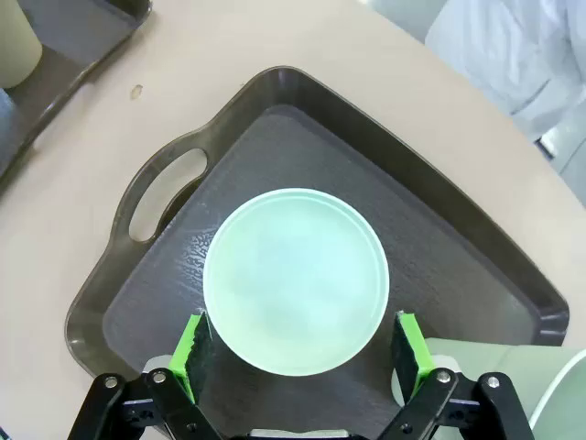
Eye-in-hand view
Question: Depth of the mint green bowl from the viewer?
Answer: 218 millimetres

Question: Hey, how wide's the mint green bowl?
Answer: 111 millimetres

